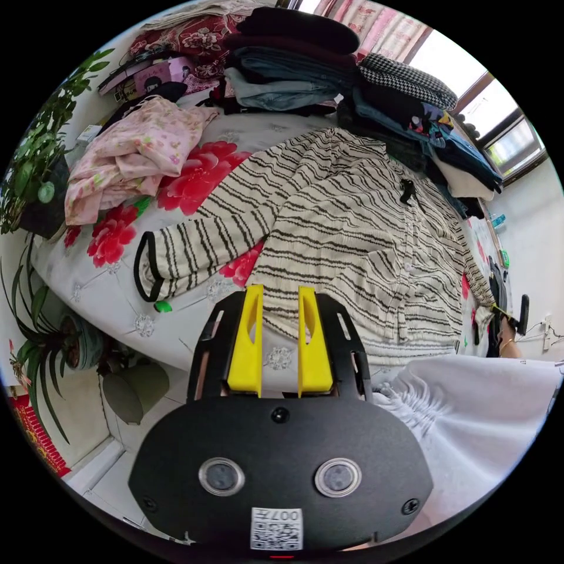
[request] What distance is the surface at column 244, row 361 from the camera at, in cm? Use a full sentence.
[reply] Along the camera's viewing axis, the surface at column 244, row 361 is 6.9cm out.
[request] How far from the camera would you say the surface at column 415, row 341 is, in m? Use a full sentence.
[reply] The camera is separated from the surface at column 415, row 341 by 0.242m.
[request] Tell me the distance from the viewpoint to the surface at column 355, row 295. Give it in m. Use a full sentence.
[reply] In camera coordinates, the surface at column 355, row 295 has a depth of 0.239m.
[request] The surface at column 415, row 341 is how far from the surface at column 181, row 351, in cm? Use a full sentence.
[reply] The Euclidean distance from the surface at column 181, row 351 to the surface at column 415, row 341 measures 38.7cm.
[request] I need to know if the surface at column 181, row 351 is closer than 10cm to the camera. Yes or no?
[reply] no
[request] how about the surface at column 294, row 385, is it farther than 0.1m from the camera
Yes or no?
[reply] yes
